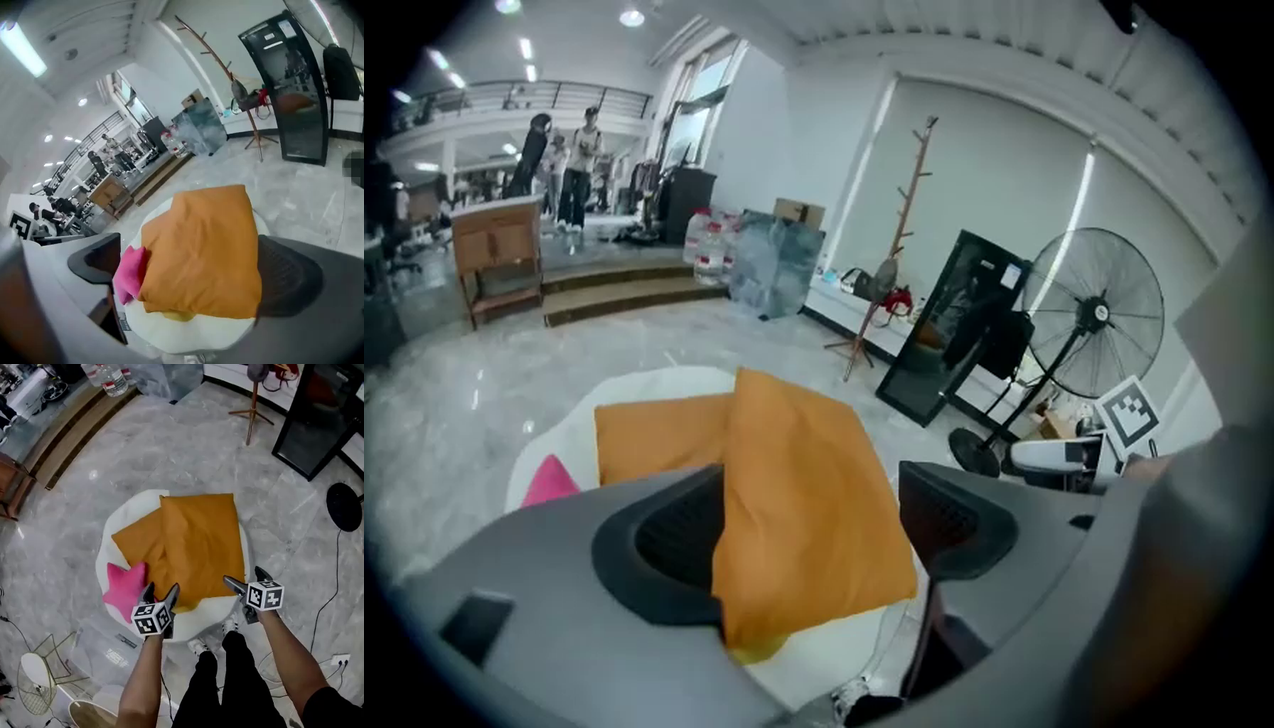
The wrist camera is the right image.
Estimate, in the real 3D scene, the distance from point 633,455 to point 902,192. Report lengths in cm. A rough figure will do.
160
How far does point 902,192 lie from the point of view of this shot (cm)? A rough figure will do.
103
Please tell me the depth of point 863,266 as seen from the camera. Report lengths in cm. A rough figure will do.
187
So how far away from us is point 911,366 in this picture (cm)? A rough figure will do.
119
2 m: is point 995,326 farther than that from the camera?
no
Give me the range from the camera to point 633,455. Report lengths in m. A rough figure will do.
0.31
